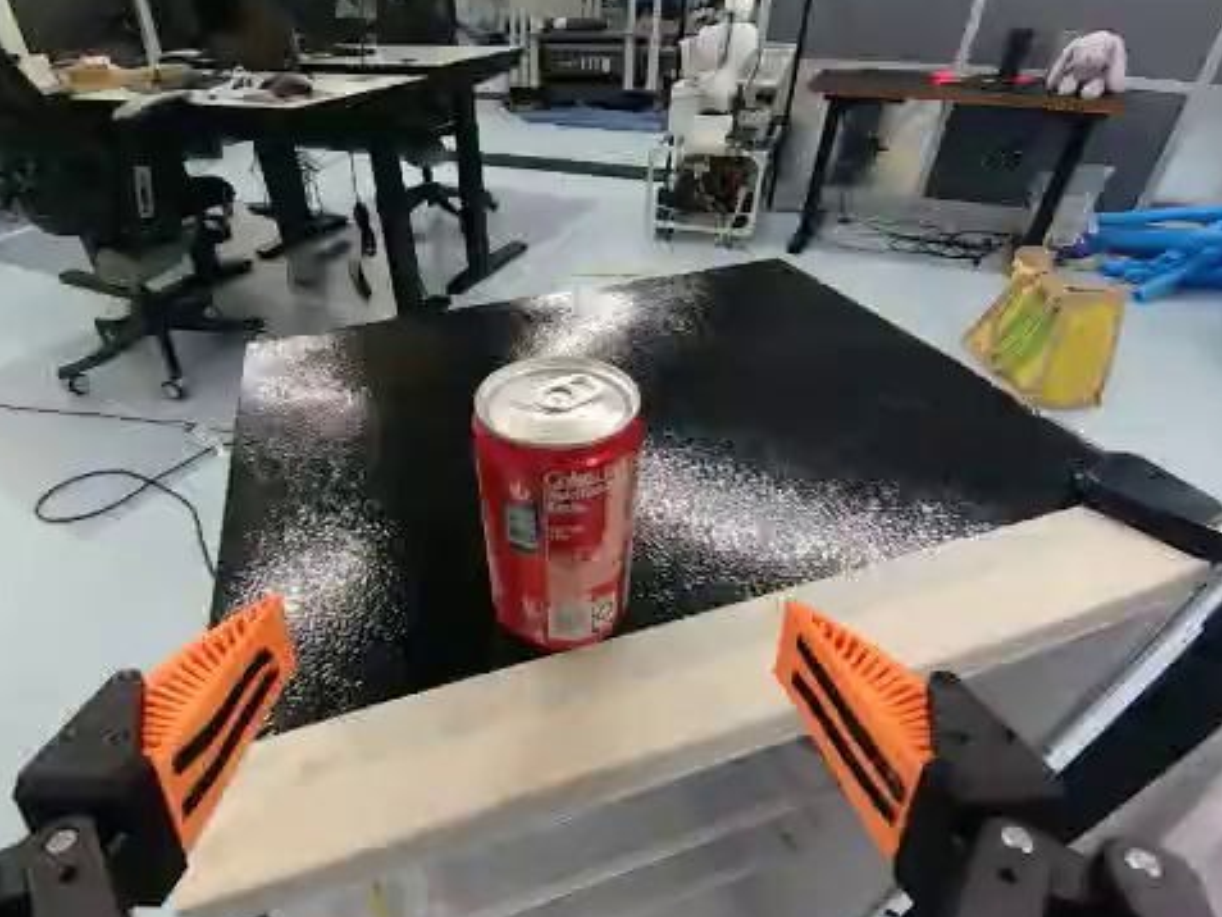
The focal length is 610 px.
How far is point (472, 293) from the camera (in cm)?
252.4
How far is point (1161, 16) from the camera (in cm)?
224.9
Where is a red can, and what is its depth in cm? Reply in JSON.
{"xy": [557, 513], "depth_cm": 19.8}
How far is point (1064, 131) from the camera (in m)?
2.498
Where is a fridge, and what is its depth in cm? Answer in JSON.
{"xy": [818, 421], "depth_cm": 36.5}
